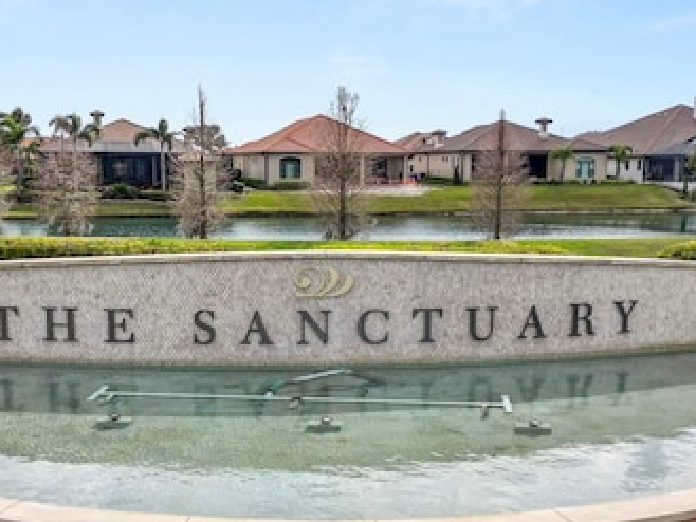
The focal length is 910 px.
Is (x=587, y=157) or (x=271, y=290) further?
(x=587, y=157)

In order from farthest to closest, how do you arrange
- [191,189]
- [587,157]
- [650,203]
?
[587,157] > [650,203] > [191,189]

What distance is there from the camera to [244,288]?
1336 cm

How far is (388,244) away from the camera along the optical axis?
16735 millimetres

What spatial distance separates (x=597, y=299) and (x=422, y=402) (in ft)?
13.9

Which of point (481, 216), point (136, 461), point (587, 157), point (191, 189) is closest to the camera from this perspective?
point (136, 461)

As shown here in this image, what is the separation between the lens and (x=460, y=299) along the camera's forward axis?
13.7 m

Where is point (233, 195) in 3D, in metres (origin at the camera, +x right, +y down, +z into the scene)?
(-6.35, -3.60, 50.28)

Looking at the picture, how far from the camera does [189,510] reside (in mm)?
7351

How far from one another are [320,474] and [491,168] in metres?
39.2

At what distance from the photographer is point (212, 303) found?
526 inches

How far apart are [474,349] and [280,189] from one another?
49.6 m

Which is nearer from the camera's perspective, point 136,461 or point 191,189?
point 136,461

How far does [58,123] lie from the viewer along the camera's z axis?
219 feet

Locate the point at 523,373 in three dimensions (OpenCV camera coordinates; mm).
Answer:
(2514, 1615, 12983)

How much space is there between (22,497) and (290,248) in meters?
8.03

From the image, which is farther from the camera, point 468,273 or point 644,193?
point 644,193

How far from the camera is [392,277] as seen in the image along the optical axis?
44.5ft

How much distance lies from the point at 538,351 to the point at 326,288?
11.3 feet

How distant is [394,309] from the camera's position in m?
13.6

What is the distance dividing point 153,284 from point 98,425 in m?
3.55

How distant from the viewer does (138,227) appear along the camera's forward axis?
47183 millimetres

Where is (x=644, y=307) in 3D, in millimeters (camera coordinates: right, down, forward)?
(4652, 743, 14343)
